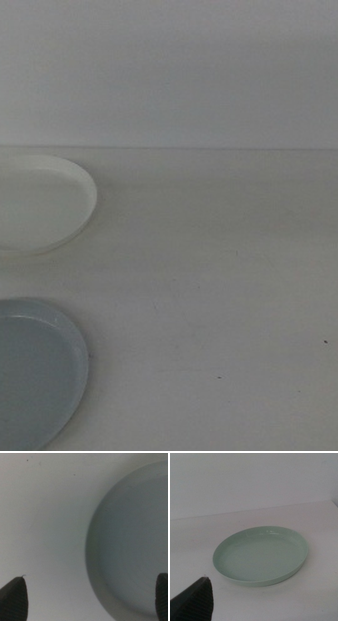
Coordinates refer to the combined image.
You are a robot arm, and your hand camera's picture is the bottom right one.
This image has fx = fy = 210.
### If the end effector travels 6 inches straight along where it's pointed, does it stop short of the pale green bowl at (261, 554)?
yes

